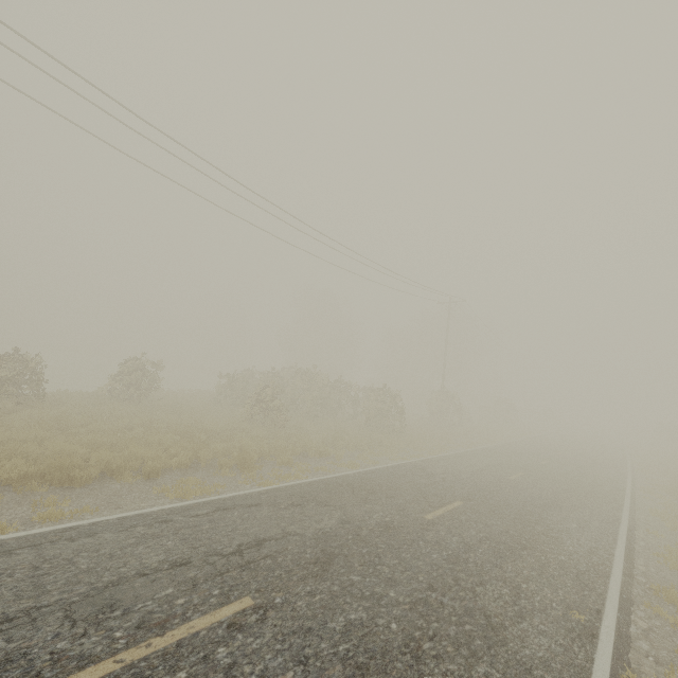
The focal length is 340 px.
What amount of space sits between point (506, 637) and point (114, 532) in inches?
255

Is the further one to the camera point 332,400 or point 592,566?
point 332,400

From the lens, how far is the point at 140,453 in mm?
9406

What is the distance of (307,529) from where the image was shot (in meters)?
7.01

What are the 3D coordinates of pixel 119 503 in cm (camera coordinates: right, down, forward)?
(-485, 363, 748)

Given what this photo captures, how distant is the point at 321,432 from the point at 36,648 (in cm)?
1497

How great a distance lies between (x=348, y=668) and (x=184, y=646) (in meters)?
1.85

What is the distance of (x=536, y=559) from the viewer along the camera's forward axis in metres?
7.26

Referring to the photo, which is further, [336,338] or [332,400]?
[336,338]

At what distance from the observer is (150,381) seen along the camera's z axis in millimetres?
20359

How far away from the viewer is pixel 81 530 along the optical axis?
5930 millimetres

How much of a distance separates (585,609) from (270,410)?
15.0m

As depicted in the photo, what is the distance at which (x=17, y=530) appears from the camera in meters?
5.87

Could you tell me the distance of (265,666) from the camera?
3.70m

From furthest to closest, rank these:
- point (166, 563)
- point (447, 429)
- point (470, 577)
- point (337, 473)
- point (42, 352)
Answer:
point (42, 352) > point (447, 429) > point (337, 473) > point (470, 577) > point (166, 563)

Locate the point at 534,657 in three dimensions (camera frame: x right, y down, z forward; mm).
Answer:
(2610, 4251, 4527)

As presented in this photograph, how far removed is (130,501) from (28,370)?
12.4m

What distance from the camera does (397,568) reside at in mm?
6035

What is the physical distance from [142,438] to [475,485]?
11966mm

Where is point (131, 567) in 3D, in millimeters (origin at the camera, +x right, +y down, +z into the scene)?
(-3071, 3386, 5027)

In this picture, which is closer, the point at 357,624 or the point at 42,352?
the point at 357,624

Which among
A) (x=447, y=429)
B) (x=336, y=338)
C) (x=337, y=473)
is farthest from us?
(x=336, y=338)
